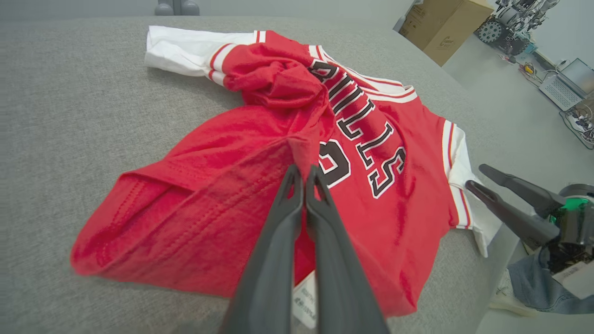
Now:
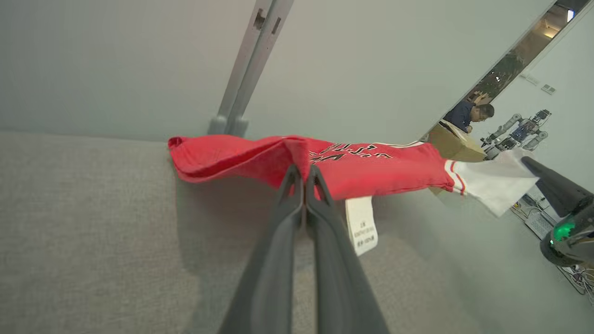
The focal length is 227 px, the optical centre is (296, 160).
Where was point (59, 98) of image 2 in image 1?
out of view
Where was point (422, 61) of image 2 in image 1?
out of view
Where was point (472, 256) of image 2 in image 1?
[447, 90]
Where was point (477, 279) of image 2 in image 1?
[446, 105]
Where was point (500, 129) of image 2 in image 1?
out of view
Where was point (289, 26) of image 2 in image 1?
out of view
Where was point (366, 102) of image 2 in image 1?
out of view
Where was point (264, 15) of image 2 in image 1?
out of view
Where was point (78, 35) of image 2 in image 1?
out of view
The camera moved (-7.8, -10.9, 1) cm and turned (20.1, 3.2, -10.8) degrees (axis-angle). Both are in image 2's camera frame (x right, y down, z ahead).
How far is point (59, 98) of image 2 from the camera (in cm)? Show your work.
In image 1: out of view, so can't triangulate
Estimated depth ≈ 34.7 cm
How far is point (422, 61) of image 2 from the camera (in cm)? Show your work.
In image 1: out of view, so can't triangulate
Estimated depth ≈ 67.3 cm
